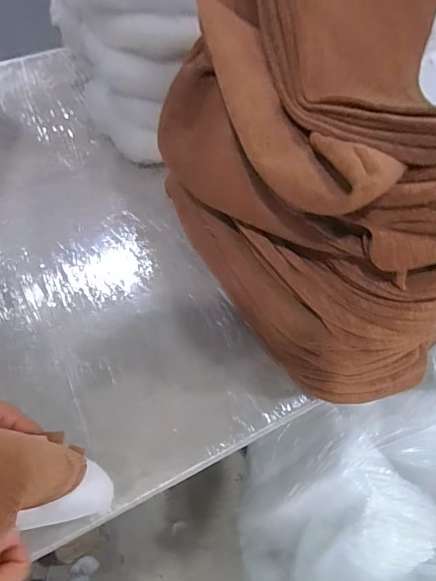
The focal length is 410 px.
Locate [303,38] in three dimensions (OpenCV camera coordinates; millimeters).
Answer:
(84, -232, 448)

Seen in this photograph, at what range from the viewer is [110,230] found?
0.710 meters

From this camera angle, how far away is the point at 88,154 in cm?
81.9

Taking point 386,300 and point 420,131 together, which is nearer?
point 420,131

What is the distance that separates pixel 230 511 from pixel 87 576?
42.1 centimetres

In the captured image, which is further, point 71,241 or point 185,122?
point 71,241

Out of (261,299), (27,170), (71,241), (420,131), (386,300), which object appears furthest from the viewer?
(27,170)

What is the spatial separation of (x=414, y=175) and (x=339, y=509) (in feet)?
2.007

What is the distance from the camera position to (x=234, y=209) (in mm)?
491

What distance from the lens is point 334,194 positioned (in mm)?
332

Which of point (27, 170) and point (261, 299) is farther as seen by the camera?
point (27, 170)

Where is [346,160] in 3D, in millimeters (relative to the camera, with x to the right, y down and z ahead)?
(100, -94, 337)

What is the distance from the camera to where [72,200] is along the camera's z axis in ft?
2.480

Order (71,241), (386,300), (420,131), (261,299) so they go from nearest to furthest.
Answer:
1. (420,131)
2. (386,300)
3. (261,299)
4. (71,241)

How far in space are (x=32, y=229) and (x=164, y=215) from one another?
0.216 metres

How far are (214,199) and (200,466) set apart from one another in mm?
325

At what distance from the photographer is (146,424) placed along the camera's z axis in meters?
0.484

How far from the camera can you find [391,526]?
659mm

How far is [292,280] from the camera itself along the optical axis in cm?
47.6

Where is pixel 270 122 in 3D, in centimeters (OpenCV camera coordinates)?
(5.0, -14.7, 41.5)

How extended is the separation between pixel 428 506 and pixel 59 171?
0.928m

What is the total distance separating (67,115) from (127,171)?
21.4 centimetres

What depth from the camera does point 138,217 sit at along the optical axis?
72.6 centimetres
